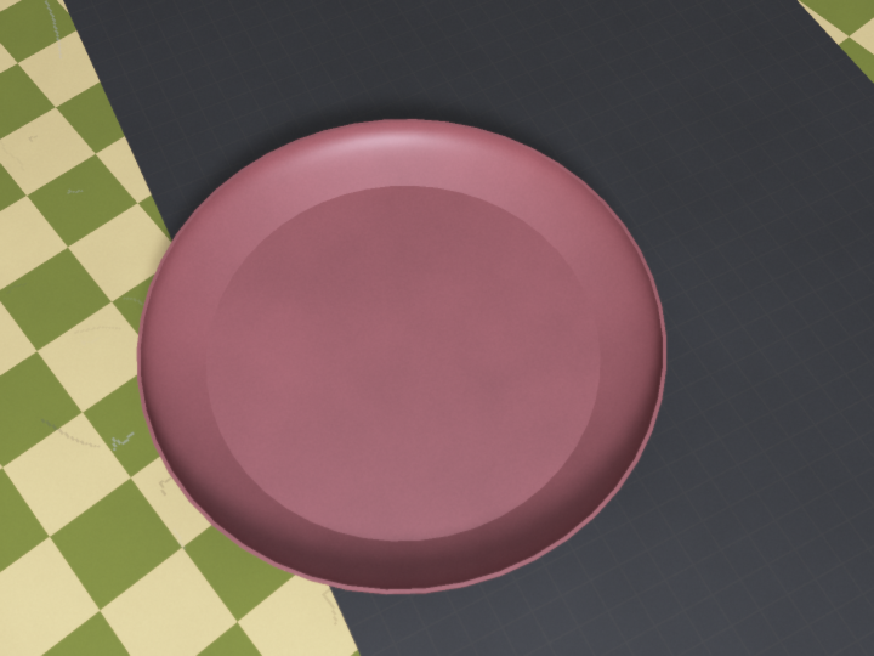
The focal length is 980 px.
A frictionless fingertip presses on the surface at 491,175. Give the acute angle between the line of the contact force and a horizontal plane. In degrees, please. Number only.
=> 62
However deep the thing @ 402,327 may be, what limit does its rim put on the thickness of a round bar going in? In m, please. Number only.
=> 0.143
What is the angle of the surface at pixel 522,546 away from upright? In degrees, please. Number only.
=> 54
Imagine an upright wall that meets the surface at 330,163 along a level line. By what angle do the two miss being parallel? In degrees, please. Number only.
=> 57
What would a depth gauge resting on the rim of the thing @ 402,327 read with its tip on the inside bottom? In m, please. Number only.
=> 0.012
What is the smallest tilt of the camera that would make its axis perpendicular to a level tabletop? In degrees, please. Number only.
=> 27
